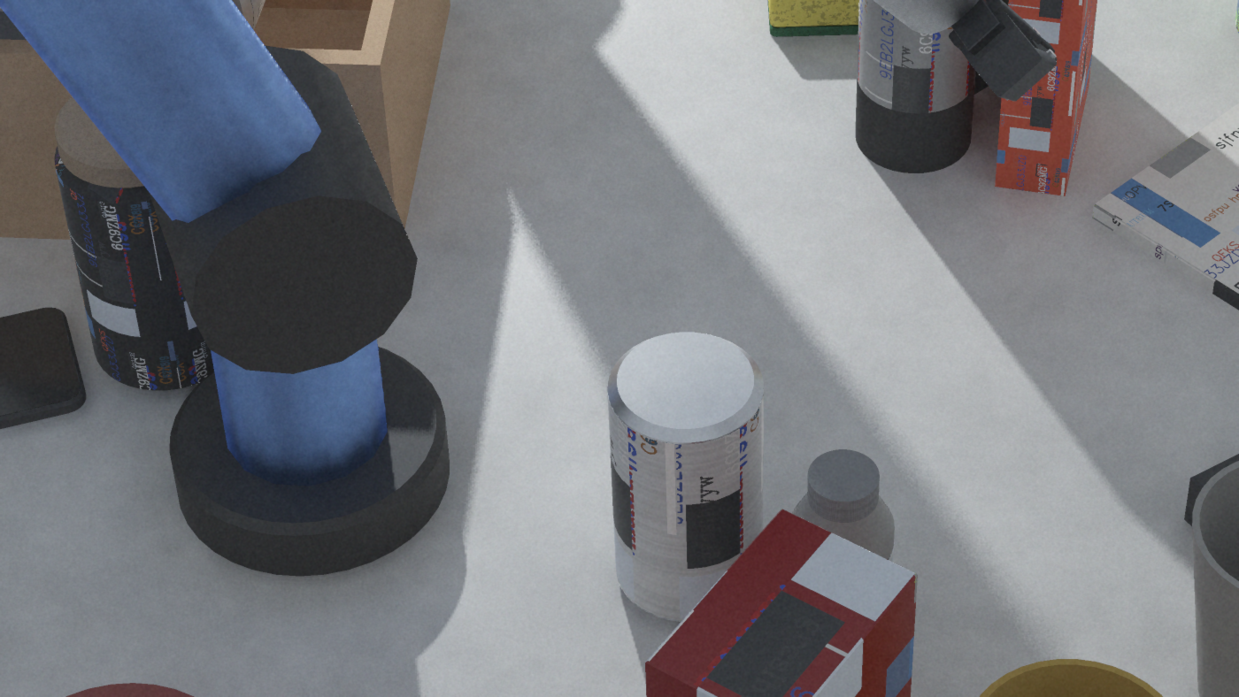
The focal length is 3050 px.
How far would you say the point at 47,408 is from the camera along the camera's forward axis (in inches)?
56.88

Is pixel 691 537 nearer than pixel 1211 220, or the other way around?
pixel 691 537

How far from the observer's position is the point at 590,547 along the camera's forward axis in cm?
138.0

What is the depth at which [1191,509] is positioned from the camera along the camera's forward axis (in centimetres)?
137.1

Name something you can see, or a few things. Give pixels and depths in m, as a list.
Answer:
- can [683, 466]: 1.272 m

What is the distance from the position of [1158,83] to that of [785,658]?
0.589m

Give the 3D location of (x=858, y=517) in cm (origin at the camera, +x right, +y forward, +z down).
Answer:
(9.9, 126.9, 7.1)

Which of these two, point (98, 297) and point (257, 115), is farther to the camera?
point (98, 297)

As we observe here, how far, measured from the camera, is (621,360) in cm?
129.4

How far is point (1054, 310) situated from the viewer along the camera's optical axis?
1482mm

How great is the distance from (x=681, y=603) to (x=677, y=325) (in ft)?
0.636

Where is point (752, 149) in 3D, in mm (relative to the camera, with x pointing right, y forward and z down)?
(69, 1575, -103)

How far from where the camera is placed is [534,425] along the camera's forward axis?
1.437 meters

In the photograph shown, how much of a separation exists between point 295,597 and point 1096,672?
36.6cm

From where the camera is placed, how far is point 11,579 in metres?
1.377

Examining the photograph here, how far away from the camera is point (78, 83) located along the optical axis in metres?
1.190

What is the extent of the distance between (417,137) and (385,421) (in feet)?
0.766
